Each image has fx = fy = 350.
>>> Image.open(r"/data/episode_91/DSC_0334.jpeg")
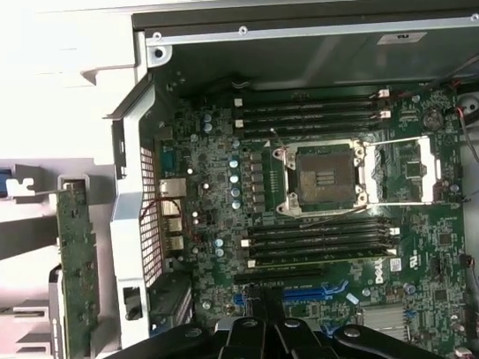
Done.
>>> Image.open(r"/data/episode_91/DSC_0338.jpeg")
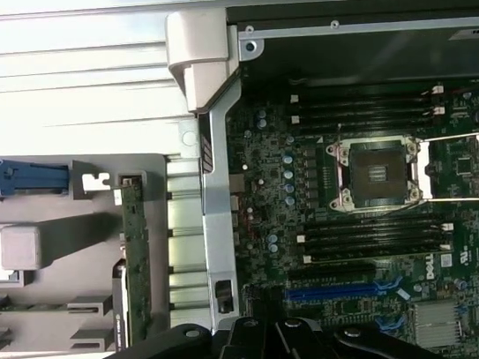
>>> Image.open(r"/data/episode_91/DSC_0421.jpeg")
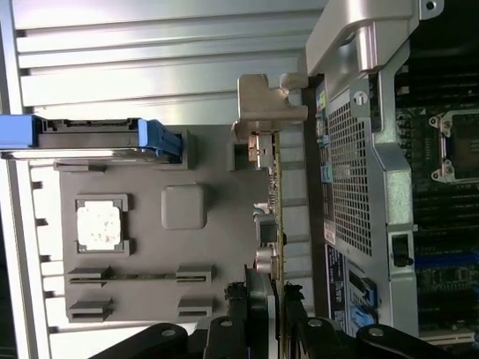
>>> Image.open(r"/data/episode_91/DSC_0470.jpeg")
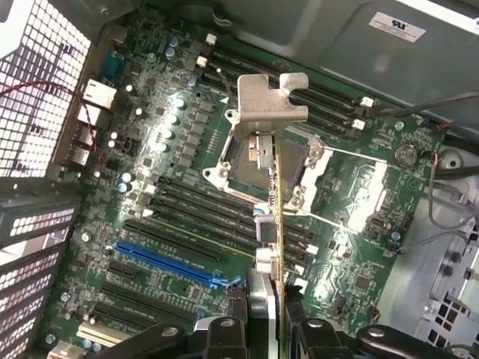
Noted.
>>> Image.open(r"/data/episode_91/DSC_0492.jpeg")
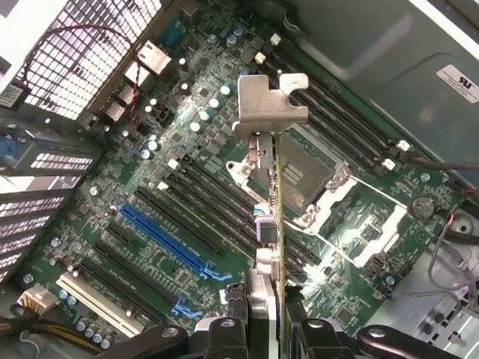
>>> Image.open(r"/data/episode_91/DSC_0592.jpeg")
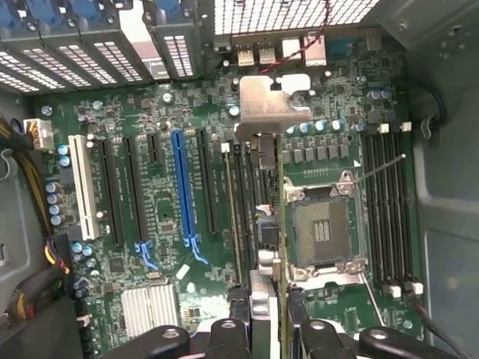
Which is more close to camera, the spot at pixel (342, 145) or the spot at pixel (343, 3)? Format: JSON {"answer": "spot at pixel (343, 3)"}
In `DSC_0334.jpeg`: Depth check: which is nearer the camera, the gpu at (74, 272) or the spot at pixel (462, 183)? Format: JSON {"answer": "gpu at (74, 272)"}
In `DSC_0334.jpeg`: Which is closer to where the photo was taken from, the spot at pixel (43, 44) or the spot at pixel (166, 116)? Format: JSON {"answer": "spot at pixel (166, 116)"}
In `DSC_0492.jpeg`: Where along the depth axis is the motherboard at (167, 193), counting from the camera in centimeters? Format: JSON {"answer_cm": 28.2}
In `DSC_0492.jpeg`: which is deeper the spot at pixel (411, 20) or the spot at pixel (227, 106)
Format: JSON {"answer": "spot at pixel (227, 106)"}
